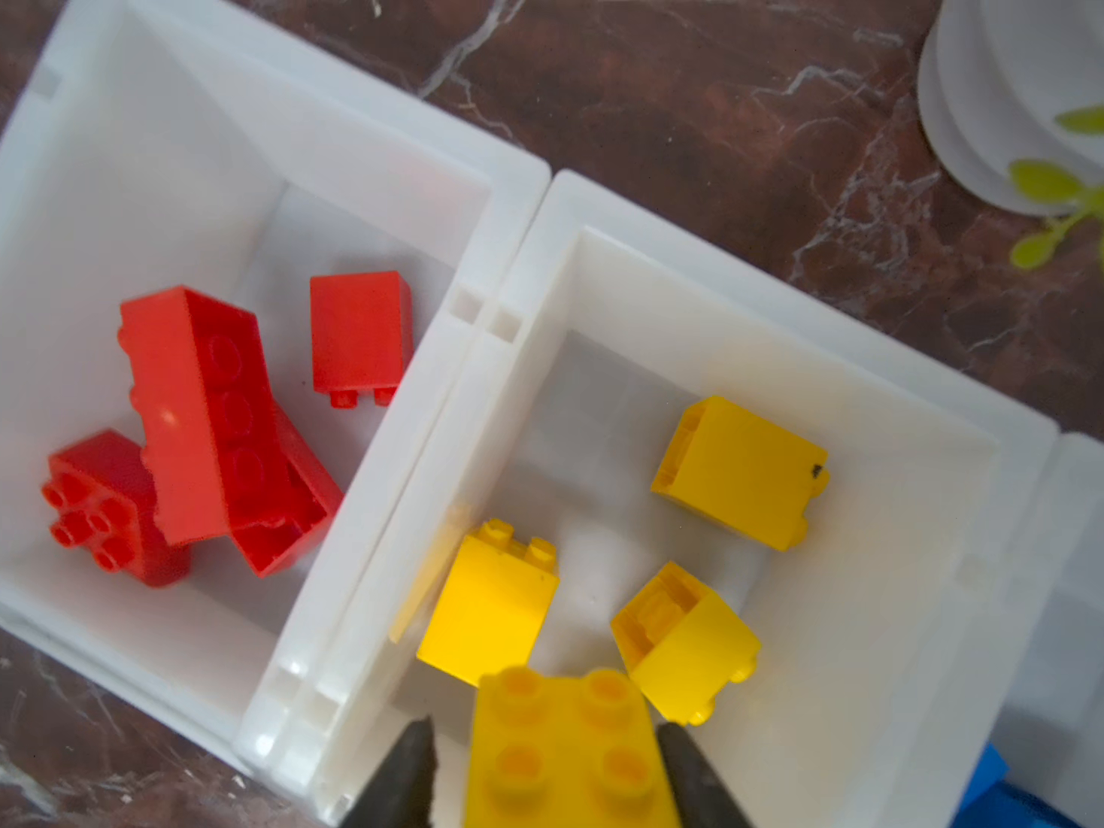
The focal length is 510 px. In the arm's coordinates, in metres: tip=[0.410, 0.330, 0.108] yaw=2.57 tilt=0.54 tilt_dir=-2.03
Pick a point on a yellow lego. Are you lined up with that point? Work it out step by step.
Yellow lego: pixel (573, 822)
Going straight down, the gripper lands at: (532, 744)
Gap right in the image ≈ 0.007 m
Gap up in the image ≈ 0.002 m
Image right, in the arm's axes = (cos(yaw), sin(yaw)) = (cos(2.57), sin(2.57)) = (-0.841, 0.541)
Image up, in the arm's axes = (-sin(yaw), cos(yaw)) = (-0.541, -0.841)
Move = gap right × image right + gap up × image up = 0.007 × (-0.841, 0.541) + 0.002 × (-0.541, -0.841) = (-0.007, 0.002) m
Target = tip + move = (0.410, 0.330) + (-0.007, 0.002) = (0.403, 0.332) m
Distance to move = √((-0.007)² + 0.002²) = 0.007 m
Lined up (within 0.02 m)? 0.007 < 0.02, so yes
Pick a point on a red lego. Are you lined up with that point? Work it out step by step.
Red lego: pixel (362, 343)
Going straight down, the gripper lands at: (532, 744)
Gap right in the image ≈ -0.064 m
Gap up in the image ≈ 0.092 m
Image right, in the arm's axes = (cos(yaw), sin(yaw)) = (cos(2.57), sin(2.57)) = (-0.841, 0.541)
Image up, in the arm's axes = (-sin(yaw), cos(yaw)) = (-0.541, -0.841)
Move = gap right × image right + gap up × image up = -0.064 × (-0.841, 0.541) + 0.092 × (-0.541, -0.841) = (0.004, -0.112) m
Target = tip + move = (0.410, 0.330) + (0.004, -0.112) = (0.414, 0.218) m
Distance to move = √(0.004² + (-0.112)²) = 0.112 m
Lined up (within 0.02 m)? 0.112 ≥ 0.02, so no
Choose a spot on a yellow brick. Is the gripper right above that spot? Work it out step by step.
Yellow brick: pixel (503, 580)
Going straight down, the gripper lands at: (532, 744)
Gap right in the image ≈ -0.013 m
Gap up in the image ≈ 0.018 m
Image right, in the arm's axes = (cos(yaw), sin(yaw)) = (cos(2.57), sin(2.57)) = (-0.841, 0.541)
Image up, in the arm's axes = (-sin(yaw), cos(yaw)) = (-0.541, -0.841)
Move = gap right × image right + gap up × image up = -0.013 × (-0.841, 0.541) + 0.018 × (-0.541, -0.841) = (0.001, -0.022) m
Target = tip + move = (0.410, 0.330) + (0.001, -0.022) = (0.411, 0.308) m
Distance to move = √(0.001² + (-0.022)²) = 0.022 m
Lined up (within 0.02 m)? 0.022 ≥ 0.02, so no
